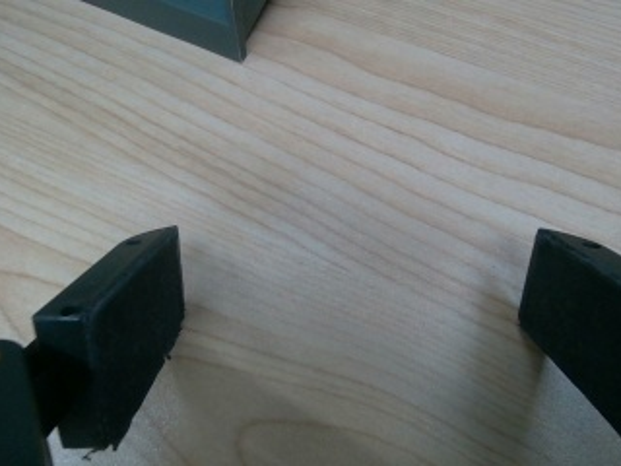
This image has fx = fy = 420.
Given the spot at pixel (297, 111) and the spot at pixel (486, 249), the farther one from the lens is the spot at pixel (297, 111).
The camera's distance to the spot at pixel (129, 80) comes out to 0.138m.
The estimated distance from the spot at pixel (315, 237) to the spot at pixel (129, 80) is 0.084m.
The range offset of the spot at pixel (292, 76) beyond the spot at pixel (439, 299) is 0.035m.
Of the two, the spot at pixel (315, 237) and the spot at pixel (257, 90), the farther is the spot at pixel (257, 90).
